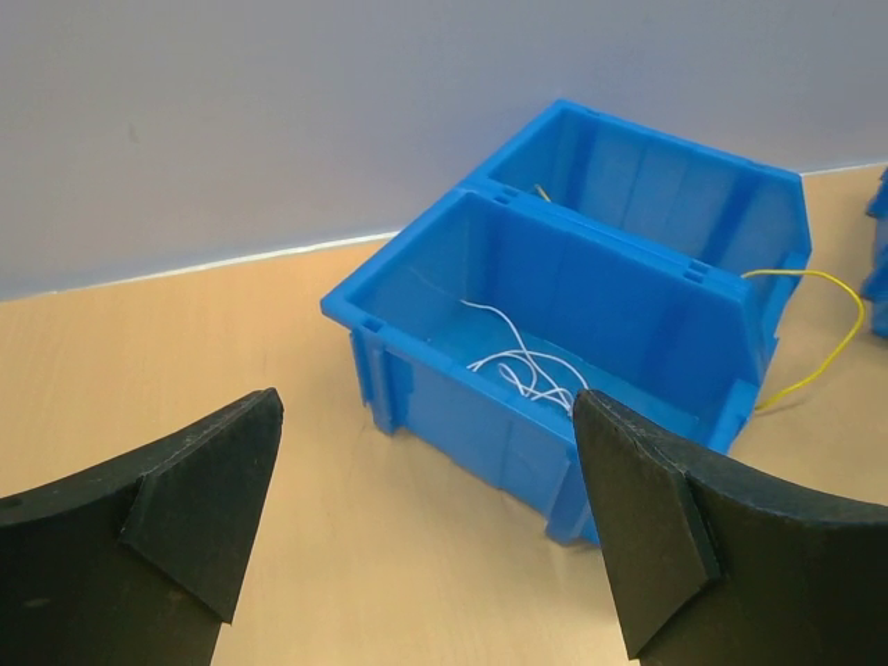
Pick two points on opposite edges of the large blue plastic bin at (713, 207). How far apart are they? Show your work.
Actual size ≈ 24.6 cm
Edge pixels: (507, 143), (810, 239)
Size in pixels = √((810 - 507)² + (239 - 143)²) = 318 px
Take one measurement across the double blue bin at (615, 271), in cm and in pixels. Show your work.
Actual size ≈ 32.2 cm
Edge pixels: (437, 447), (771, 168)
Size in pixels = √((771 - 437)² + (447 - 168)²) = 435 px
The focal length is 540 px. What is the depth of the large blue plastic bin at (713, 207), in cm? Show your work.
Distance from the camera = focal length × actual size / size in pixels = 540 × 24.6 / 318 = 41.8 cm
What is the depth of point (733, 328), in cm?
32.7
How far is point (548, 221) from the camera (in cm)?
36.1
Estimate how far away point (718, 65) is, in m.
0.480
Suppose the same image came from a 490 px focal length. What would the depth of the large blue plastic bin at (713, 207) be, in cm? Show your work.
Distance from the camera = focal length × actual size / size in pixels = 490 × 24.6 / 318 = 37.9 cm
